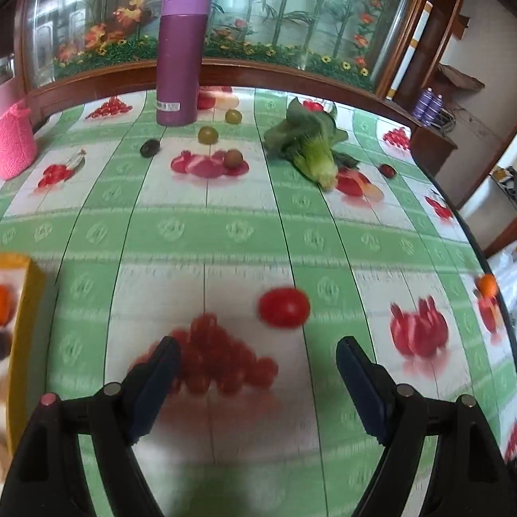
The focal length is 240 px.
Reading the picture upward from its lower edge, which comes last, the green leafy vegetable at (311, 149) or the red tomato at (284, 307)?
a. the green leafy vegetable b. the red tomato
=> a
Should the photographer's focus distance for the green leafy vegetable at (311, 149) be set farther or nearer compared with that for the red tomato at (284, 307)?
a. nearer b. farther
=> b
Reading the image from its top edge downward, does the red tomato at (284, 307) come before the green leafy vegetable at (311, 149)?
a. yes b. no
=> b
